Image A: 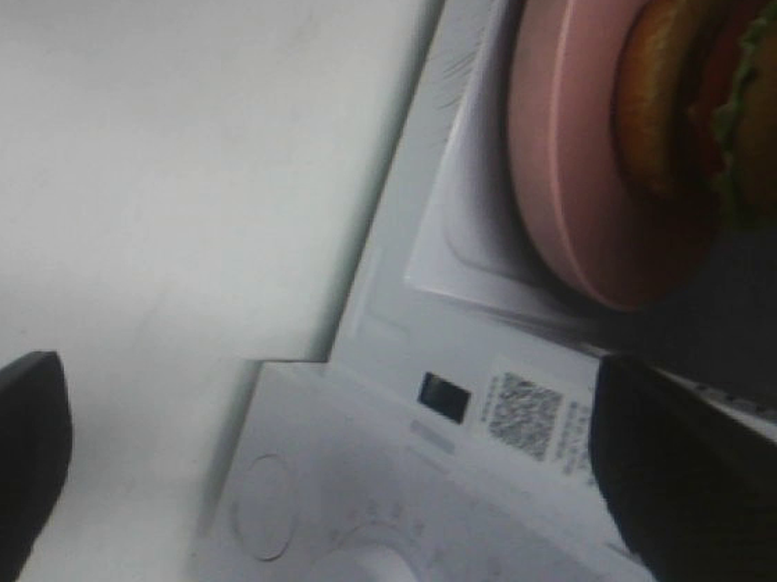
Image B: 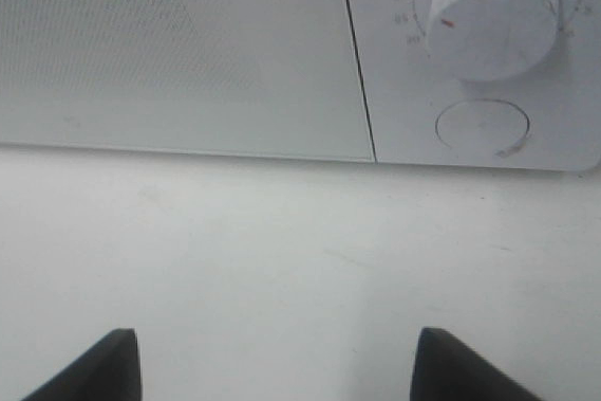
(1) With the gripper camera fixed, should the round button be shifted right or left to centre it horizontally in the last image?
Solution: Left.
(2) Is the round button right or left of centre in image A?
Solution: Left.
